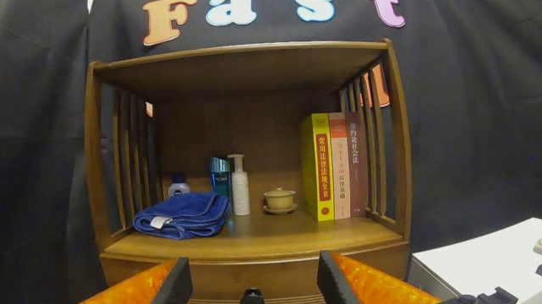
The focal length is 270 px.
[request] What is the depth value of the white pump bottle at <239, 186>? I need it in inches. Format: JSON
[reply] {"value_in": 30.8}
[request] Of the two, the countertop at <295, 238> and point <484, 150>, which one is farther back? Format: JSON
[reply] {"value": "point <484, 150>"}
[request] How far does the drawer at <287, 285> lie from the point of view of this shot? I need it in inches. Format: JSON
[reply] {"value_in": 17.2}
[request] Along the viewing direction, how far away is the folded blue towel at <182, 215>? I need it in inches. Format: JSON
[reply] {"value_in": 22.5}
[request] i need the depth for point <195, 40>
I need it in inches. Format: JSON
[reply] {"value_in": 47.7}
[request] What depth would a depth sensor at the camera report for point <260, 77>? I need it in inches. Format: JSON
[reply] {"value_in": 25.3}
